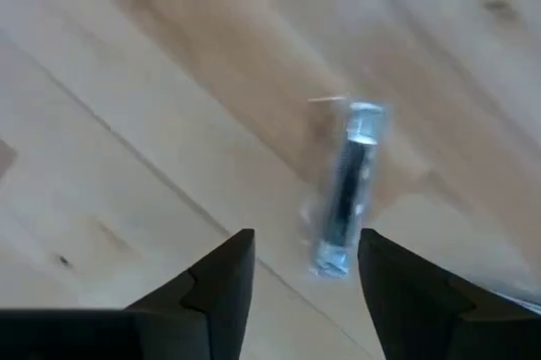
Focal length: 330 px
finger-to-slim silvery tube located at column 346, row 190 gap ... 0.049 m
